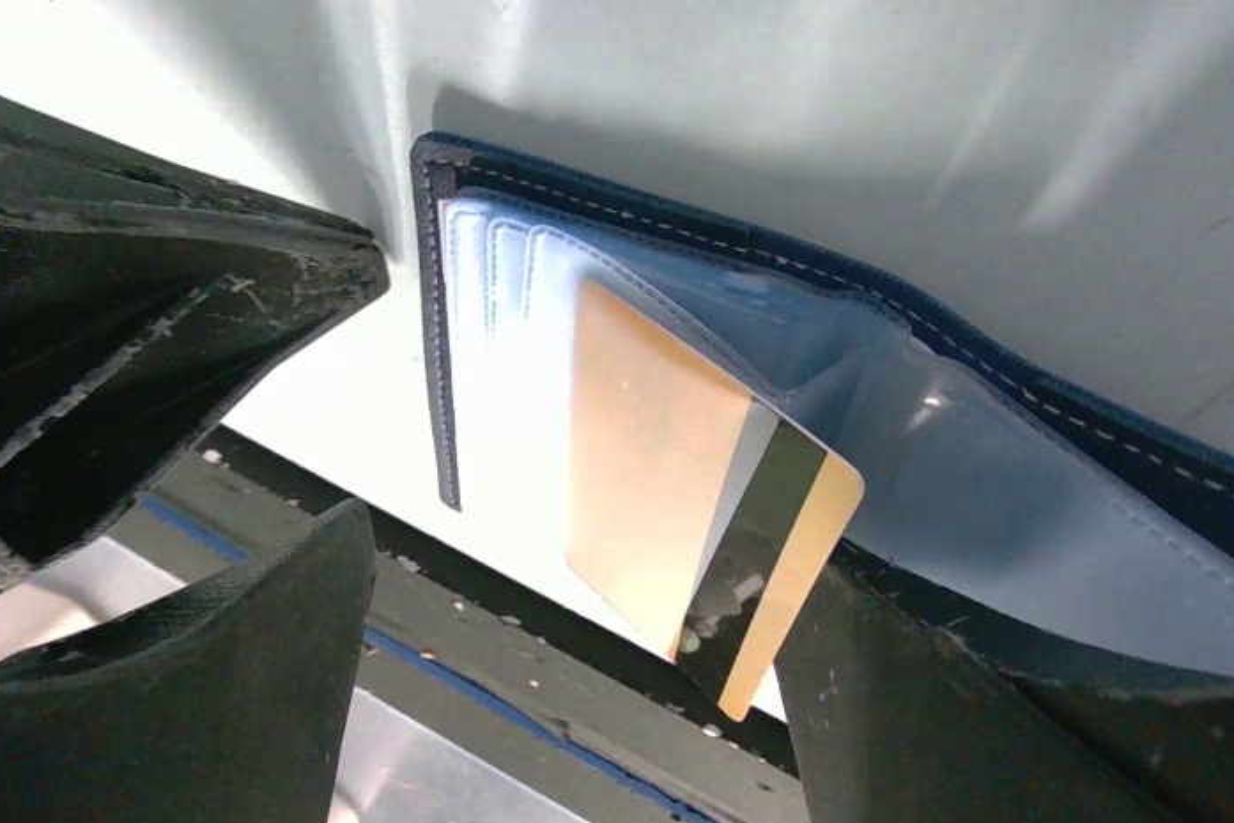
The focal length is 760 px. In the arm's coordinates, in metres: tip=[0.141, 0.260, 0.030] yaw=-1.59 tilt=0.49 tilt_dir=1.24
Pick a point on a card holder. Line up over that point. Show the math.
Card holder: pixel (994, 512)
Going straight down, the gripper lands at: (573, 499)
Error right in the picture ≈ 0.068 m
Error up in the picture ≈ 0.029 m
Picture right, in the arm's axes = (cos(yaw), sin(yaw)) = (cos(-1.59), sin(-1.59)) = (-0.019, -1.000)
Picture up, in the arm's axes = (-sin(yaw), cos(yaw)) = (1.000, -0.019)
Move = error right * picture right + error up * picture up = 0.068 * (-0.019, -1.000) + 0.029 * (1.000, -0.019) = (0.028, -0.069) m
Goal = tip + move = (0.141, 0.260) + (0.028, -0.069) = (0.169, 0.191) m
Distance to move = sqrt(0.028^2 + (-0.069)^2) = 0.074 m
Lined up before moving (within 0.02 m)? 0.074 >= 0.02, so no
